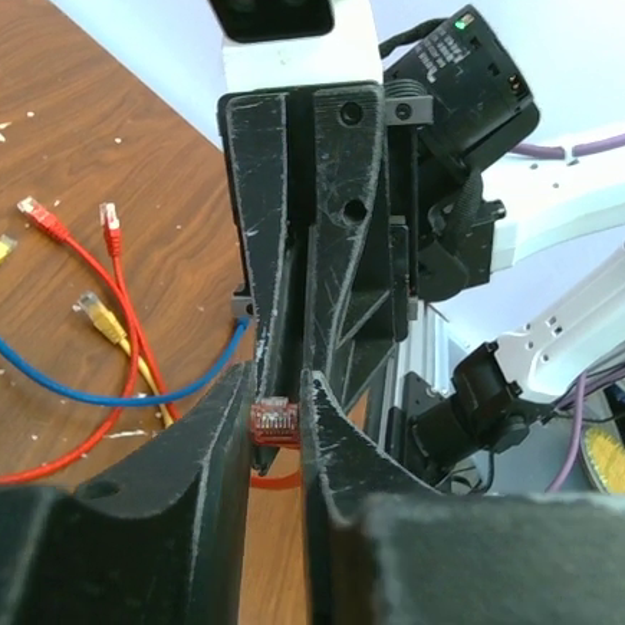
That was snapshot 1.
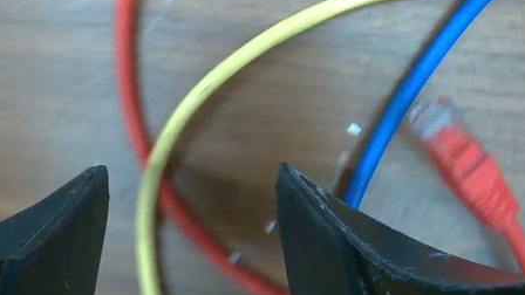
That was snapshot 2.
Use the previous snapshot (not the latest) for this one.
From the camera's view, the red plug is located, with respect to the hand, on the left.
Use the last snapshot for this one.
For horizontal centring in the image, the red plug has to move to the left.
